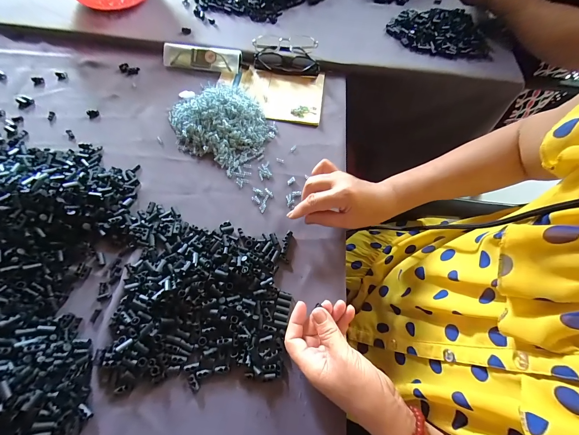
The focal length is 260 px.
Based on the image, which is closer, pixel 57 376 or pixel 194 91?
pixel 57 376

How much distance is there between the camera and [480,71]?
1.833ft

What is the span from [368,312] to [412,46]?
571mm

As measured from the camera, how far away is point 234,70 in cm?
53.7

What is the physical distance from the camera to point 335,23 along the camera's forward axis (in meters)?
0.633

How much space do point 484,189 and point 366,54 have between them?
428 millimetres

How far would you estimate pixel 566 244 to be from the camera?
0.187 m

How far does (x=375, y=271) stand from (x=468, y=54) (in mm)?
531

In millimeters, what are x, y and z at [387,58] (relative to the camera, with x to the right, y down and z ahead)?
(220, -356, 586)

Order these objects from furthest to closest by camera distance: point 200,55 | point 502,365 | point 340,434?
point 200,55
point 340,434
point 502,365

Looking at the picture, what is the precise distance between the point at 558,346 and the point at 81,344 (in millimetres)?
470

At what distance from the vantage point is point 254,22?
0.599 metres

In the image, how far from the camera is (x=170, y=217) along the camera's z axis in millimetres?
392

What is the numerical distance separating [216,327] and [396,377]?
250mm

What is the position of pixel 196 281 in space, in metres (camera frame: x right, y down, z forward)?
(-0.120, 0.083, 0.337)

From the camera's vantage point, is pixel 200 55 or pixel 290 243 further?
pixel 200 55

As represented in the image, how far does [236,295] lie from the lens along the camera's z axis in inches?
13.64

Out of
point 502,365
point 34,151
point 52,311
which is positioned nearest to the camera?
point 502,365

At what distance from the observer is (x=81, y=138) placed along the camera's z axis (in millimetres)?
454

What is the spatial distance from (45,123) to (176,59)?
0.873 ft

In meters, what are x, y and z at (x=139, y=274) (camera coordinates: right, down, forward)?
(-0.200, 0.076, 0.349)

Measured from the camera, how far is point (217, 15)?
0.594 meters

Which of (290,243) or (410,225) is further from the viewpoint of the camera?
(410,225)
